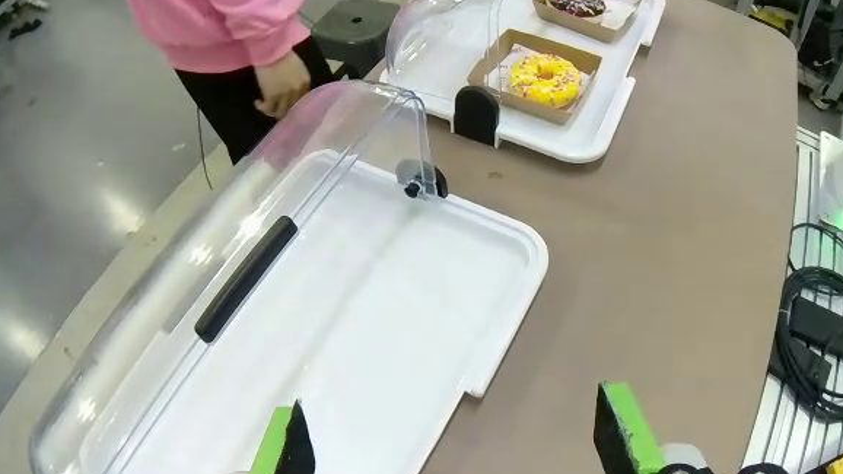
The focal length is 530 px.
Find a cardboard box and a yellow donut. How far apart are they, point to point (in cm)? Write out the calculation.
Cardboard box: at (587, 61), depth ≈ 67.3 cm
Yellow donut: at (544, 78), depth ≈ 64.9 cm
Gap across the image ≈ 7.4 cm
Depth gap = 67.3 - 64.9 = 2.4 cm
Total distance = √(gap across the image² + depth gap²) = √(7.4² + 2.4²) = 7.8 cm
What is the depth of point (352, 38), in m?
1.58
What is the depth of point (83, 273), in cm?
166.9
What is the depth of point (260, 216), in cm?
34.8
